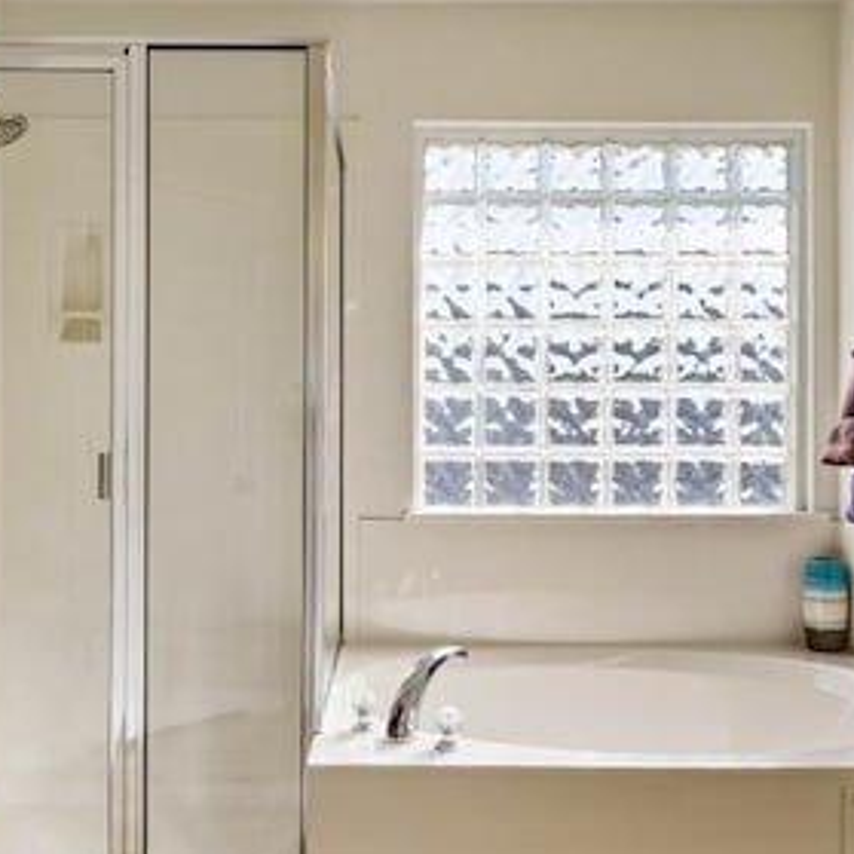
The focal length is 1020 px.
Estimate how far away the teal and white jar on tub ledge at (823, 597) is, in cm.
257.6
